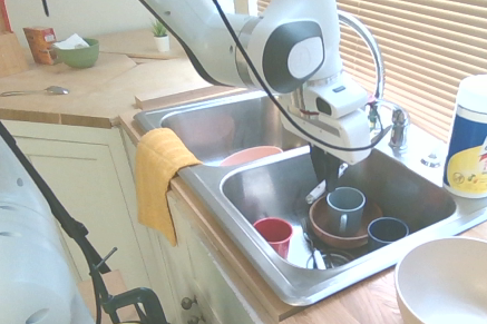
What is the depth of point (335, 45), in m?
0.619
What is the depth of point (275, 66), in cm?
53.7
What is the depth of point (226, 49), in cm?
56.6
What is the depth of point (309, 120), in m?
0.720
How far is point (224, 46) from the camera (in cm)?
56.7
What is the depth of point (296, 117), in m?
0.746
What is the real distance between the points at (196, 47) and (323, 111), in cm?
19.3
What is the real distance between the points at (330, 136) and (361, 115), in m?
0.065
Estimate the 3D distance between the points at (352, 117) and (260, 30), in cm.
18.0
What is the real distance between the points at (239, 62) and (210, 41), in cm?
5.6
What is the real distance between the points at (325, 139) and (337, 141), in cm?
3.0
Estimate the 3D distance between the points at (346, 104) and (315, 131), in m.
0.104
